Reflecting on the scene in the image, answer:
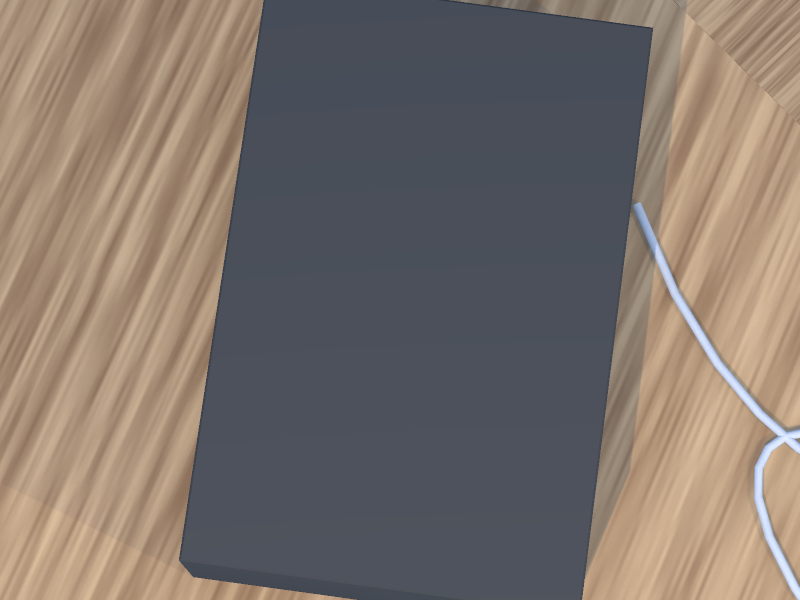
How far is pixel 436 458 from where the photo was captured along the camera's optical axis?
36.65 inches

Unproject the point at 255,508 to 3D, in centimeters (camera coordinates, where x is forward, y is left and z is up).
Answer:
(92.7, 5.0, -7.2)

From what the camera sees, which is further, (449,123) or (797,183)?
(797,183)

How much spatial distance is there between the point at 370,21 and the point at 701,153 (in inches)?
5.95

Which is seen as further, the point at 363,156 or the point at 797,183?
the point at 797,183

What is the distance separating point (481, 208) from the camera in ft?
3.106

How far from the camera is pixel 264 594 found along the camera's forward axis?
39.34 inches

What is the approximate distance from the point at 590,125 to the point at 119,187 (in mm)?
190

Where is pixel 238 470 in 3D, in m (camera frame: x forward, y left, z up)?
(0.929, 0.056, -0.059)

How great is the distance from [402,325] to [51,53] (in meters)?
0.195

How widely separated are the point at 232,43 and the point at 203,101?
2.5cm

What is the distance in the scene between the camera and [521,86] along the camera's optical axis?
3.132ft

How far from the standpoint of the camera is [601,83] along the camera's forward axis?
955 mm

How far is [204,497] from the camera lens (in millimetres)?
928

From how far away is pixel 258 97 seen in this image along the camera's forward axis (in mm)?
953

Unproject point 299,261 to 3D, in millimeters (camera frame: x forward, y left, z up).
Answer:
(943, 35, 13)

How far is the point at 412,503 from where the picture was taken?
928 mm

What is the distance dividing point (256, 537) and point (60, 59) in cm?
22.1

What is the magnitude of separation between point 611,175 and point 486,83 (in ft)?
0.181

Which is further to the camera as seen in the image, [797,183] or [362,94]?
[797,183]

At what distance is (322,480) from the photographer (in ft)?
3.048
